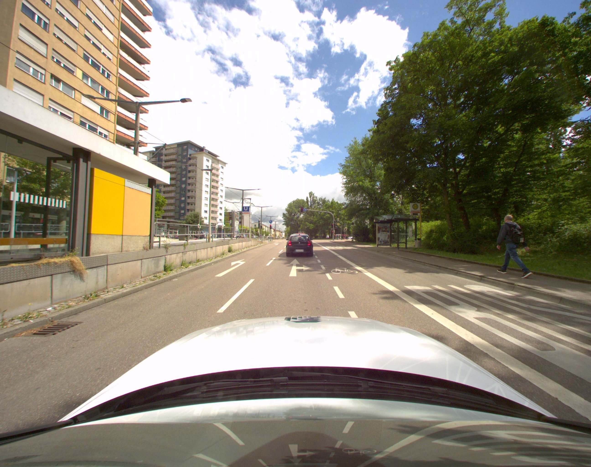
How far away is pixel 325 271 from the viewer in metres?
8.56

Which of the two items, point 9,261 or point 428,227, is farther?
point 428,227

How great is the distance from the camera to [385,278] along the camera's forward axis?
7266 mm

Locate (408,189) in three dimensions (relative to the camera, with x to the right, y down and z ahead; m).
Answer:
(9.89, -3.85, 20.15)

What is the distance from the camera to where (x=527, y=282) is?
576 centimetres

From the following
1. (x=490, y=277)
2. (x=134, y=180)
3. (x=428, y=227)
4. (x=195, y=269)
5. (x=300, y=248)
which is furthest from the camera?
(x=428, y=227)

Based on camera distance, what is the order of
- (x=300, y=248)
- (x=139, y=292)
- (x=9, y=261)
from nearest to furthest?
1. (x=9, y=261)
2. (x=139, y=292)
3. (x=300, y=248)

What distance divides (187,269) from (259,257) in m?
5.29

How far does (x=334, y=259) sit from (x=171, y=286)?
8.18 m

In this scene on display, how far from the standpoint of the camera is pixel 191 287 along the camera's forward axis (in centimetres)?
617

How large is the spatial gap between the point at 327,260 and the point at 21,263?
33.1 ft

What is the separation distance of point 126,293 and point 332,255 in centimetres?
1116

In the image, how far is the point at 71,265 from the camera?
15.4 ft

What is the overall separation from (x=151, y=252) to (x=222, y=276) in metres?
2.38

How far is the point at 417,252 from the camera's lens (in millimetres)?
14025

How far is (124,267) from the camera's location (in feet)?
20.2

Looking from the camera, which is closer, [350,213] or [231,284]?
[231,284]

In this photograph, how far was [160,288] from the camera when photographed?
610 centimetres

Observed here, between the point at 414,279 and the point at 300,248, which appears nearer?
the point at 414,279

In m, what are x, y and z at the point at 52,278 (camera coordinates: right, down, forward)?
(-4.86, 0.89, 4.34)

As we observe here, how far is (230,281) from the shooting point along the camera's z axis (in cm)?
684

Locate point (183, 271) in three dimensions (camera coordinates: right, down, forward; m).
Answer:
(-4.28, 1.45, 8.18)

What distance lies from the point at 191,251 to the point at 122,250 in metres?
3.82
